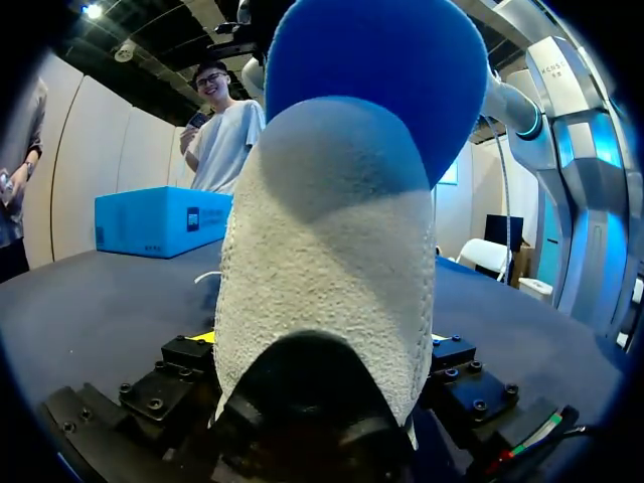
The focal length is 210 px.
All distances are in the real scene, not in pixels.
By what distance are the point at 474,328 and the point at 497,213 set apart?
9.613ft

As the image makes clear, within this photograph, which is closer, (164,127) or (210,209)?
(210,209)

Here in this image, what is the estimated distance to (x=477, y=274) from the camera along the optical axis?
353 millimetres

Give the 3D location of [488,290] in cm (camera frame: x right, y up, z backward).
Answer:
(27.5, -7.2, -26.2)

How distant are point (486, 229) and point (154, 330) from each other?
113.95 inches

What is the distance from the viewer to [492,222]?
6.284 feet

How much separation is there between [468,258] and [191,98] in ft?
17.339

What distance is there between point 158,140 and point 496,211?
416.4 cm

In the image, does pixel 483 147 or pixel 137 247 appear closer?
pixel 137 247

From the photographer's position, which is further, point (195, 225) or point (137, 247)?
point (195, 225)

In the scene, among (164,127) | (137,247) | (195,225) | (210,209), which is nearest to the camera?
(137,247)

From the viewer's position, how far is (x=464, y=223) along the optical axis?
205.7 centimetres

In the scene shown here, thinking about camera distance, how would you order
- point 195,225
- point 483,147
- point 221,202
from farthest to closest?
point 483,147, point 221,202, point 195,225

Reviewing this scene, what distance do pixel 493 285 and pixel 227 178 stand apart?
106.3 cm

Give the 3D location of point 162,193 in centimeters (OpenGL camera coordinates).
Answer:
(-30.0, 10.0, -31.4)

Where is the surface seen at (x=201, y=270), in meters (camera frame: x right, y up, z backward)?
(-0.190, -0.038, -0.303)

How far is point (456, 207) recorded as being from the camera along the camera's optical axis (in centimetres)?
202.4

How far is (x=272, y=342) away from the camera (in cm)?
4.6

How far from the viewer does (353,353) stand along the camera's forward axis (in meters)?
0.043

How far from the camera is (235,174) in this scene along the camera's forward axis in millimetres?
932

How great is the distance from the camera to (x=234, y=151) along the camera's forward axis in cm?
89.8

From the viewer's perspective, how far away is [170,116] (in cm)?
283.9

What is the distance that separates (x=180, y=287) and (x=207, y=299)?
0.184 feet
